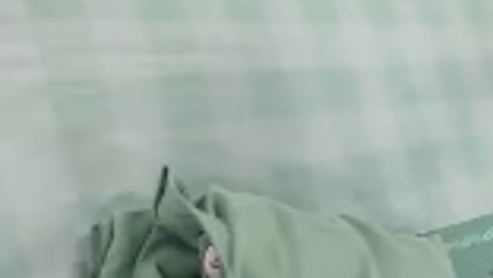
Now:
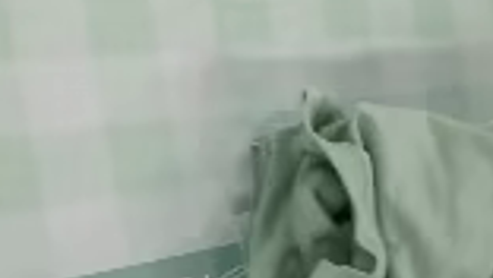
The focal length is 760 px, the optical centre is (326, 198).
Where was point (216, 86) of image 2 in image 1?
[55, 174]
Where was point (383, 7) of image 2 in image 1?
[222, 94]
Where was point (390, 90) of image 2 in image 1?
[231, 171]
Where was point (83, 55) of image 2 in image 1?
out of view
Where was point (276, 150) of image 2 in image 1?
[116, 232]
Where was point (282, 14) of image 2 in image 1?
[122, 102]
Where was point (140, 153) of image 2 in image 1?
out of view
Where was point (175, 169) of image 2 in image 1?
[13, 256]
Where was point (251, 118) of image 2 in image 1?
[92, 203]
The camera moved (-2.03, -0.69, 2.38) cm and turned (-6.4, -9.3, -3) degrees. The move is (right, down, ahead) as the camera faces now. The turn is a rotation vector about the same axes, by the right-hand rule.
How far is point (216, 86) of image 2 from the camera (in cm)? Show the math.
Match in image 1: (55, 174)
Lens distortion: small
Corrected for the turn = (55, 174) rotated by (6.4, 9.3, 3) degrees = (189, 80)
Disparity in x = 189 − 216 = -27 px
Pixels from centre = 189 − 326 = -137 px
Depth = (focal length × move right − pixels from centre × move ahead) / disparity = (760 × (-2.03) − (-137) × 2.38) / (-27) = (-1542.8 − (-326.06)) / (-27) = -1216.74 / (-27) = 45.1 cm
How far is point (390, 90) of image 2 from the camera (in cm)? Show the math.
Match in image 1: (231, 171)
Lens distortion: small
Corrected for the turn = (231, 171) rotated by (6.4, 9.3, 3) degrees = (358, 84)
Disparity in x = 358 − 390 = -32 px
Pixels from centre = 358 − 326 = 32 px
Depth = (focal length × move right − pixels from centre × move ahead) / disparity = (760 × (-2.03) − 32 × 2.38) / (-32) = (-1542.8 − 76.16) / (-32) = -1618.96 / (-32) = 50.6 cm
